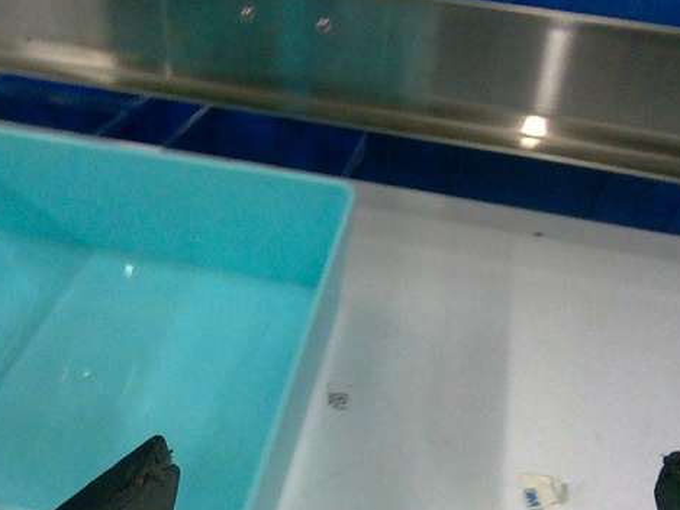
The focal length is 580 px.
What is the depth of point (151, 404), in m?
0.38
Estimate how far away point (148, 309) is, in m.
0.43
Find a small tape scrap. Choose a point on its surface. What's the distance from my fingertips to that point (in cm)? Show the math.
Where the fingertips would meet: at (414, 456), depth ≈ 10.1 cm
Small tape scrap: at (542, 491), depth ≈ 35.0 cm
Ahead = object depth - fingertip depth = 35.0 - 10.1 = 24.9 cm
Right of the fingertips ≈ 10.0 cm
Down from the fingertips ≈ 7.8 cm
Straight-line distance = sqrt(ahead^2 + right^2 + down^2) = sqrt(24.9^2 + 10.0^2 + 7.8^2) = 27.9 cm
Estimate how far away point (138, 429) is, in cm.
37.2
